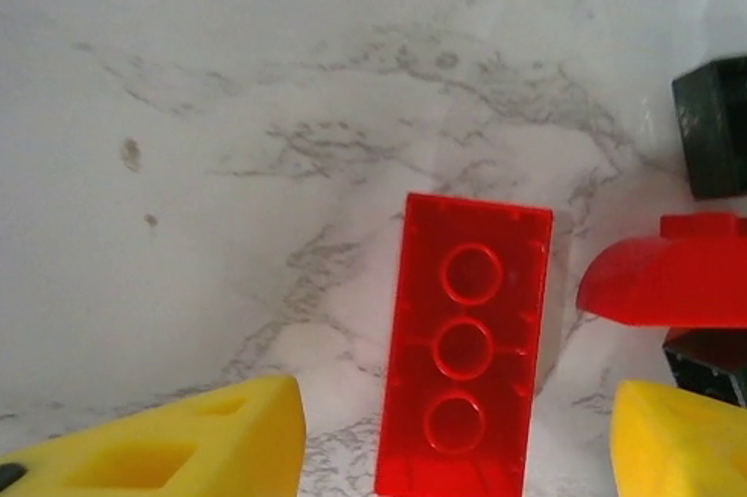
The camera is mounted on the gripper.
Question: In a mirror-image copy of the picture, is the red three-stud lego at (x=463, y=347) farther right than the red curved lego at (x=707, y=282)?
Answer: Yes.

Question: Which image half, right or left, should the arm drop a lid in so it shares a side with the dark lego at (x=746, y=370)?
Answer: Right.

Question: Numbering them 1 and 2 from the right in this photo, which gets number 1, the dark lego at (x=746, y=370) or the red three-stud lego at (x=463, y=347)?
Answer: The dark lego.

